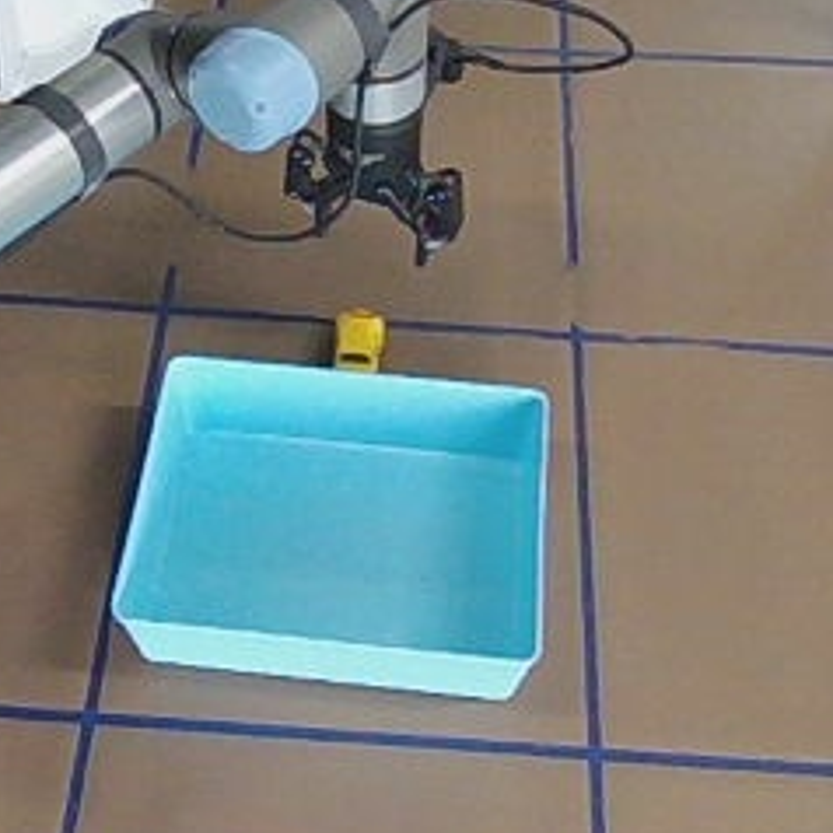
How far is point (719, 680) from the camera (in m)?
1.040
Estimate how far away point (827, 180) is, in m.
1.353
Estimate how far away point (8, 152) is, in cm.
84.4
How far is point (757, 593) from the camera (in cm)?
108.6
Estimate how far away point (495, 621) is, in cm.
106.4
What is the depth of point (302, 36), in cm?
82.8
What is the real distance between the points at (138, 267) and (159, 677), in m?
0.428
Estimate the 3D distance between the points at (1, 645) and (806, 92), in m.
1.024
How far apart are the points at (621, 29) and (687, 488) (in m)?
0.605
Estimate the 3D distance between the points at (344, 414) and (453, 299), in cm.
19.3
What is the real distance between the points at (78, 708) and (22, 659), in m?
0.065
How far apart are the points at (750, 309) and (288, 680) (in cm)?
58.1
